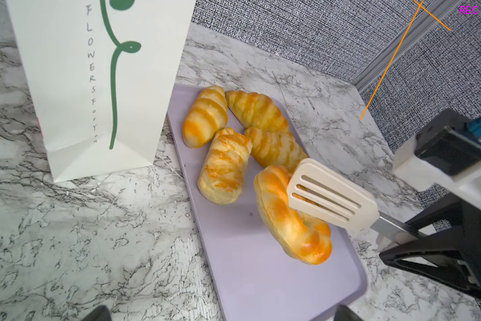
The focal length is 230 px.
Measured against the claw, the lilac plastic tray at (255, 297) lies right.
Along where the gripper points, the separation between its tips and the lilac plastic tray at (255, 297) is 134 millimeters.
